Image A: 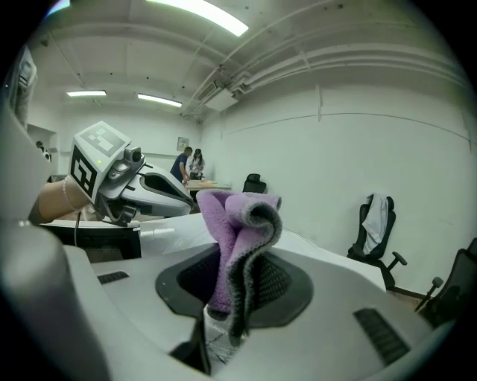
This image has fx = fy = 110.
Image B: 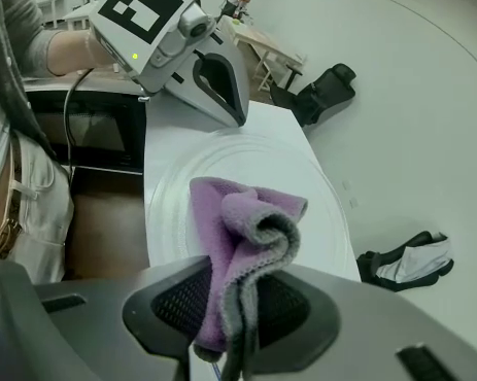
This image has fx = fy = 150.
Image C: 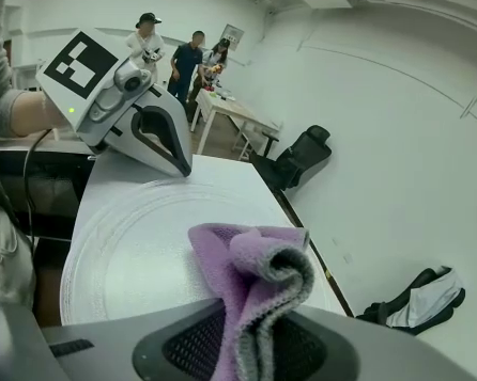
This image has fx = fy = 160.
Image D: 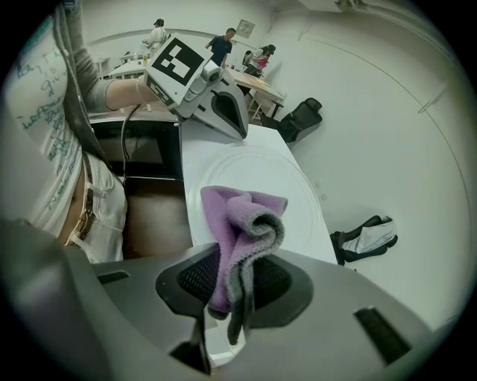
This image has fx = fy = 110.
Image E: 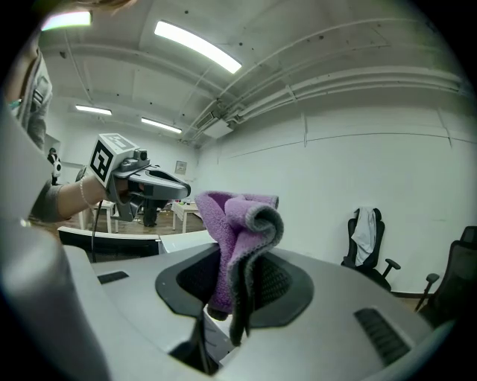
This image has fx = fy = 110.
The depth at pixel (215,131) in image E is 3.02 meters.
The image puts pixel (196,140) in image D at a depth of 0.19 meters.
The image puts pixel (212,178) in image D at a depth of 0.16 meters.
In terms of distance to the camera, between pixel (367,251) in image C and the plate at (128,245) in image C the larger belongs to pixel (367,251) in image C.
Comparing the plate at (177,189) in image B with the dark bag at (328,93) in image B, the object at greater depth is the dark bag.
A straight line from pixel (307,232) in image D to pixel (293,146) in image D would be 2.16 meters long.
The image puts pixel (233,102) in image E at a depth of 2.21 meters.
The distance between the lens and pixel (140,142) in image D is 0.24 meters.
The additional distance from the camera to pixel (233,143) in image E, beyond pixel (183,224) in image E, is 1.02 meters.
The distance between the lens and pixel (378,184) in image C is 1.24 meters.
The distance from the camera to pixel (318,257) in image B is 0.18 meters.
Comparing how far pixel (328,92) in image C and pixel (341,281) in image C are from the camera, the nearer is pixel (341,281) in image C.
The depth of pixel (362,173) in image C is 1.40 meters.
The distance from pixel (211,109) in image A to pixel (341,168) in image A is 4.21 meters.
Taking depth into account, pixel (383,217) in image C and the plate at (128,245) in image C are 1.77 meters apart.
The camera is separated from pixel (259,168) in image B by 0.19 meters.
